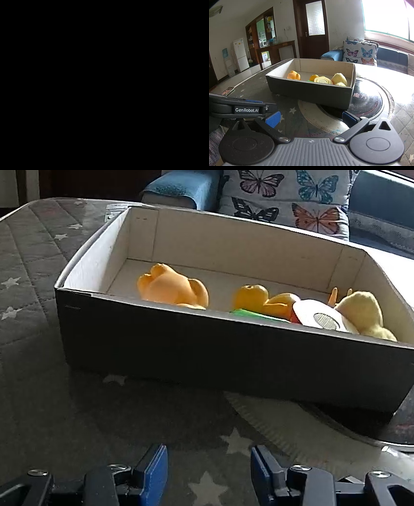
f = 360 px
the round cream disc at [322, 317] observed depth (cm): 27.1
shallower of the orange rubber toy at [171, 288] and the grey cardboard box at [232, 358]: grey cardboard box
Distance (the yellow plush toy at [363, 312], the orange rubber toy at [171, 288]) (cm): 15.7
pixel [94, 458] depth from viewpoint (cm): 21.2
